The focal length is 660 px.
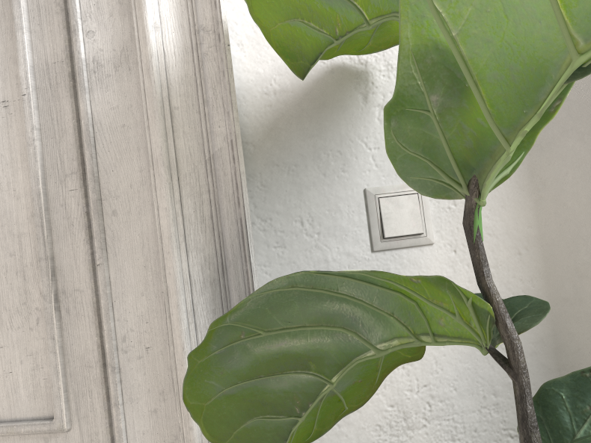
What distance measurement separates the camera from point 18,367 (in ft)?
2.93

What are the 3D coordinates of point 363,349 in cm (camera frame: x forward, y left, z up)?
(57, -6, -11)

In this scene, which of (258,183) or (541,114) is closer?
(541,114)

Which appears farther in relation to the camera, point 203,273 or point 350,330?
point 203,273

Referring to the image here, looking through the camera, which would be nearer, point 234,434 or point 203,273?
point 234,434

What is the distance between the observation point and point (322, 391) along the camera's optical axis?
2.03 ft

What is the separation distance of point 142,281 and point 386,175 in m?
0.33

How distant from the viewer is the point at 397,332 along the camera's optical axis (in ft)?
1.77

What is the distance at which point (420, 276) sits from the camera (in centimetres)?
48

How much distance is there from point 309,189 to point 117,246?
0.25 m

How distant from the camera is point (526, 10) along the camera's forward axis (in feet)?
1.22

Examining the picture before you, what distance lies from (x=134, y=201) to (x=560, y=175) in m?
0.55

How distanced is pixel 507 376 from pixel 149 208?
49cm

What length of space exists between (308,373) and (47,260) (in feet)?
1.40

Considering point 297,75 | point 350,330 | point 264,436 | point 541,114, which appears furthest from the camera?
point 297,75

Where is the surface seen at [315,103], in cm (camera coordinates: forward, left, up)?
(83, -2, 15)

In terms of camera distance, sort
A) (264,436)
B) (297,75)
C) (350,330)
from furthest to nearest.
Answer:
1. (297,75)
2. (264,436)
3. (350,330)

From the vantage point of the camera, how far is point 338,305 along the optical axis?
0.58m

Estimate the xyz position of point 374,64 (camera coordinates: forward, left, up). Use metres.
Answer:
(0.84, -0.10, 0.20)

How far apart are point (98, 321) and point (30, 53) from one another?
1.20 ft

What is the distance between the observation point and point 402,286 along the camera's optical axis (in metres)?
0.51

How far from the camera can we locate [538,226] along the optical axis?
2.79ft

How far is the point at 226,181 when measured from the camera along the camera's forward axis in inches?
30.8
